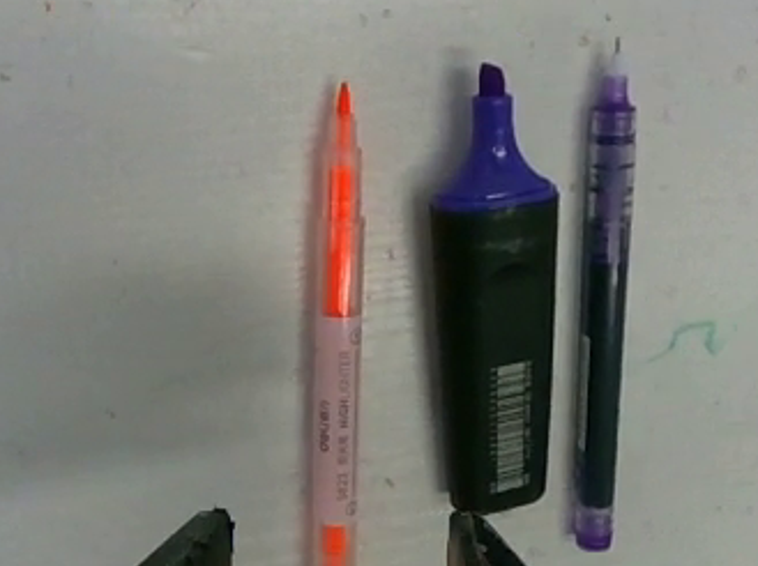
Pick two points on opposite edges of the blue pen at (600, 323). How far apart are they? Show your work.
True size ≈ 12.3 cm
Edge pixels: (587, 548), (618, 39)
Size in pixels = sqrt((618 - 587)^2 + (548 - 39)^2) = 510 px
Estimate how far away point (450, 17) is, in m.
0.18
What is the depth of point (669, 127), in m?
0.20
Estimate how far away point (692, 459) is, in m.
0.24
